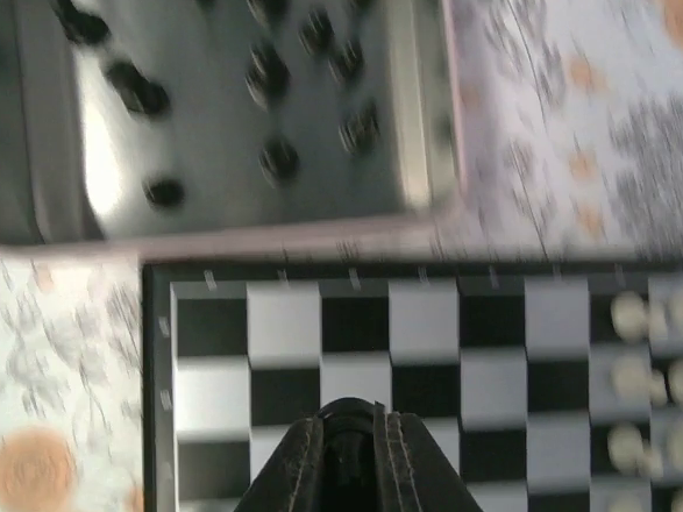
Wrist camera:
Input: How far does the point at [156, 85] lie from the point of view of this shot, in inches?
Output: Estimated at 9.0 in.
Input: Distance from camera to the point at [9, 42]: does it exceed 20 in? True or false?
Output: False.
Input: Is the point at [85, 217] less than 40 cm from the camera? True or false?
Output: True.
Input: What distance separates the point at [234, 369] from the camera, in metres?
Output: Around 0.220 m.
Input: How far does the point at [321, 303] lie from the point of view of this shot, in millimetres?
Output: The camera is 224 mm from the point at [321, 303].
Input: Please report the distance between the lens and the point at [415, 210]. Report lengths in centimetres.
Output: Close to 24.1 cm.
